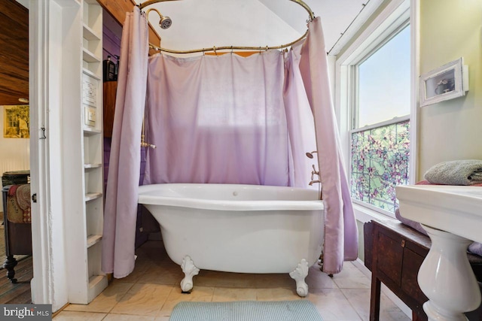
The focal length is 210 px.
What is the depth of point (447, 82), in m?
1.00
